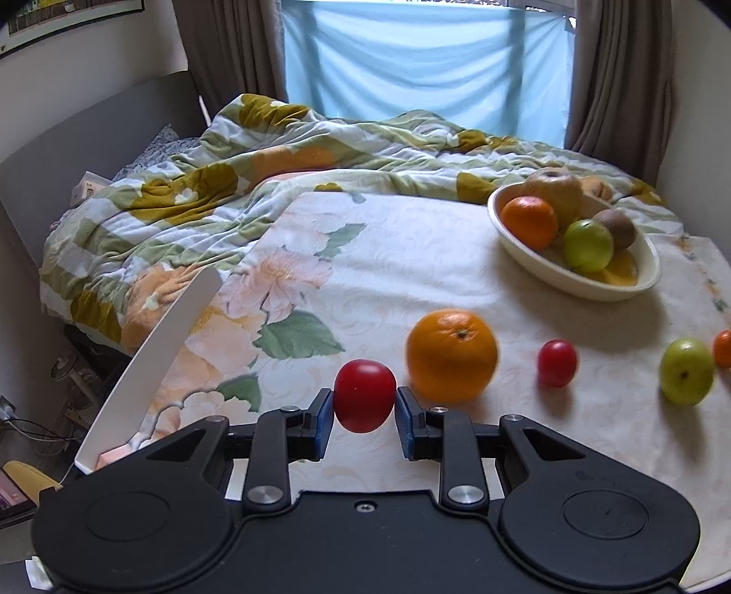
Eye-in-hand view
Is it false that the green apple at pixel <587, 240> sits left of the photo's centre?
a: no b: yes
b

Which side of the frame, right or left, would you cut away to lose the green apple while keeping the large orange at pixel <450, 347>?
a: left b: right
b

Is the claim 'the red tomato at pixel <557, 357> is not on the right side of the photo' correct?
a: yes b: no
b

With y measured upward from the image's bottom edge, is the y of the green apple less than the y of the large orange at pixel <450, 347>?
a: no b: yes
a

